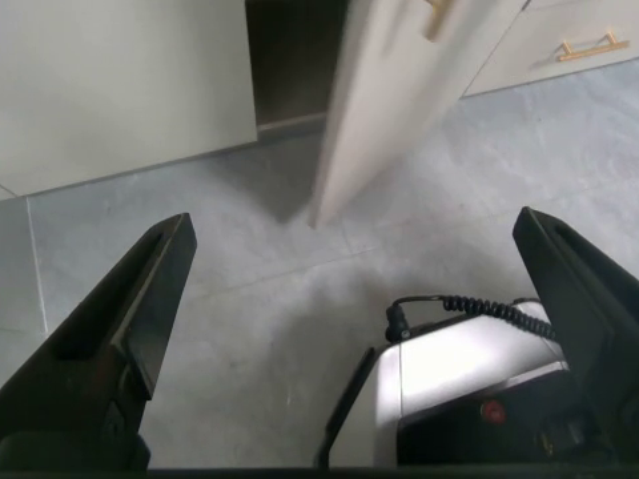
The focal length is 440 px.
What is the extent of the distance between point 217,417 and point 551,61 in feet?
2.879

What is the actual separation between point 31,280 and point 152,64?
1.550 feet

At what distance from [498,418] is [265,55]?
685mm

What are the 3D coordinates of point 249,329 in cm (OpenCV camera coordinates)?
(-12.6, 16.1, 77.7)

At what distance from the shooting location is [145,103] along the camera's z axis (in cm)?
56.4

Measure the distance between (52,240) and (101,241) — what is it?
86mm

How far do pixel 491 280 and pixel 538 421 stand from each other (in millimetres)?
342

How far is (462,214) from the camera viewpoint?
88.3 cm

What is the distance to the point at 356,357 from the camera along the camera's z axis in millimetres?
780

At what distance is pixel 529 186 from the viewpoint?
0.915 meters

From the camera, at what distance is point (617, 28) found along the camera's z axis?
760 millimetres

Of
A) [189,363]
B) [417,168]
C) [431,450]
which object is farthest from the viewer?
[417,168]

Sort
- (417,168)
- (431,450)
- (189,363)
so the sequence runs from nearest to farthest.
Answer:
(431,450) → (189,363) → (417,168)

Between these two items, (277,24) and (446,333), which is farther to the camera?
(277,24)

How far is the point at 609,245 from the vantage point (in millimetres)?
896

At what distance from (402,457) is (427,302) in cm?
33.2

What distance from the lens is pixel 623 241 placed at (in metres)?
0.898

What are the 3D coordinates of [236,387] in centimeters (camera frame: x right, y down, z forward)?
(-14.4, 25.6, 74.5)

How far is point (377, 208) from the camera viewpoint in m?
0.869

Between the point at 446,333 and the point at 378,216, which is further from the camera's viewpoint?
the point at 378,216

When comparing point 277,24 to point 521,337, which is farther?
point 277,24

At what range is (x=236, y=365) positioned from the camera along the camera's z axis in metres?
0.756

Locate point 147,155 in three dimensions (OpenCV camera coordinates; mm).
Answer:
(-273, -133, 688)
